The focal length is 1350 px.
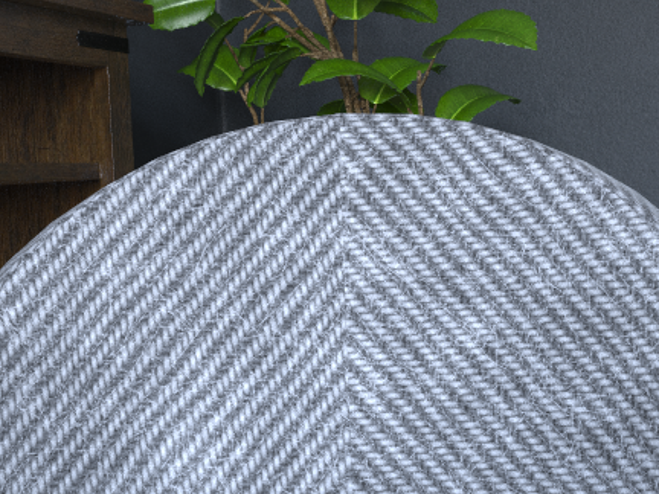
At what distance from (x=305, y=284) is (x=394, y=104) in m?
2.30

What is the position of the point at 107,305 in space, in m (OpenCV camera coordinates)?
(-0.13, 0.03, 0.78)

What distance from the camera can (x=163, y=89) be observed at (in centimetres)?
387

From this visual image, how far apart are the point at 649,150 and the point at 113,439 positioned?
3.19 metres

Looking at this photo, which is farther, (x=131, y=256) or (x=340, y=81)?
(x=340, y=81)

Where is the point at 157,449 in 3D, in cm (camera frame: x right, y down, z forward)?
(-10, 12, 79)

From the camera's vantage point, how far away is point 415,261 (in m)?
0.81

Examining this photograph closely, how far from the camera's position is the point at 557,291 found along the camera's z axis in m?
0.77

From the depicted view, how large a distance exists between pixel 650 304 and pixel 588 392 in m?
0.06

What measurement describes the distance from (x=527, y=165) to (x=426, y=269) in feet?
0.28

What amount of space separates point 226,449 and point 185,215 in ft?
0.46

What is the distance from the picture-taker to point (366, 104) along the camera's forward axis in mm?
2852

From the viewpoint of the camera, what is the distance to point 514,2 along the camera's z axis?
12.7 feet

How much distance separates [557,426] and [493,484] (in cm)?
5

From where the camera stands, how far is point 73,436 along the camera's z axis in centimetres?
77

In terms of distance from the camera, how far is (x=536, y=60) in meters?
3.87

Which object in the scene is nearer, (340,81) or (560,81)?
(340,81)

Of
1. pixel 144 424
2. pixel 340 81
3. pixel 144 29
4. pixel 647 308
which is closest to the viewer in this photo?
pixel 647 308

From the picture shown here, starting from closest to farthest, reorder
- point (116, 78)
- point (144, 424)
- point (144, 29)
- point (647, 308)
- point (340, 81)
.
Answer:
point (647, 308)
point (144, 424)
point (116, 78)
point (340, 81)
point (144, 29)

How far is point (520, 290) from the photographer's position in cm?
78

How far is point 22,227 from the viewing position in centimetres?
287

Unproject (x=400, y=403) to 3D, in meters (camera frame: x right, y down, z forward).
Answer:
(0.04, 0.09, 0.80)

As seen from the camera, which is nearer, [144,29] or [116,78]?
[116,78]
